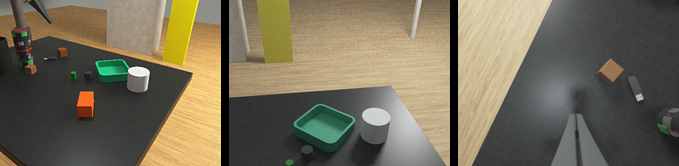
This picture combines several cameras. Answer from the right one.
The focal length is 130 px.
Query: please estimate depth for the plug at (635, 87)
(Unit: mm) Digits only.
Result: 256
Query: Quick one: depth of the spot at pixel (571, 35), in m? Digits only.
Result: 0.275
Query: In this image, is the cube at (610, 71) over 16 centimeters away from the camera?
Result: Yes.
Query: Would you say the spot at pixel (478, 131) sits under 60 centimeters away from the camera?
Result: No.
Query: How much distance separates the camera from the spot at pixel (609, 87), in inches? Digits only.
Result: 10.4
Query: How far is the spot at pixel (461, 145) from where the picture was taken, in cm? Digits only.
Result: 84.4
